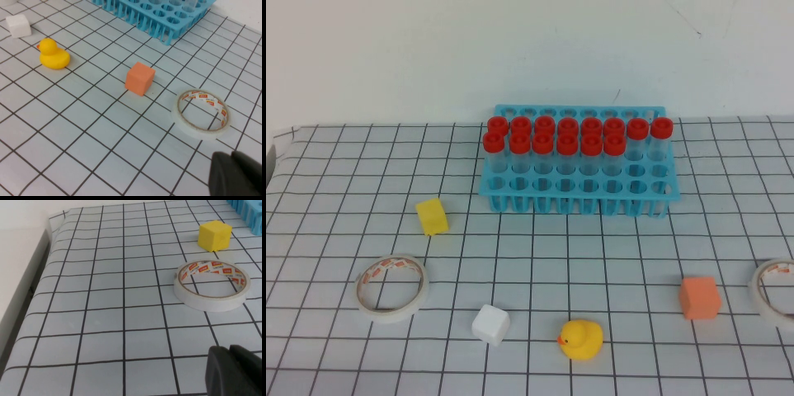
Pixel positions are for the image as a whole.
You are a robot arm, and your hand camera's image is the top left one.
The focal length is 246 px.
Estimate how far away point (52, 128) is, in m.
0.359
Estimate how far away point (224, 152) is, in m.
0.381
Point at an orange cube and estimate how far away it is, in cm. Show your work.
Pixel: (139, 78)
Opposite edges: (132, 91), (146, 65)
Apparent size = sqrt((146 - 132)^2 + (91 - 65)^2) = 30 px
Physical size ≈ 5.1 cm
Distance = focal length * physical size / apparent size = 246 * 5.1 / 30 = 41.8 cm
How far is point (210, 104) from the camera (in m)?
0.437
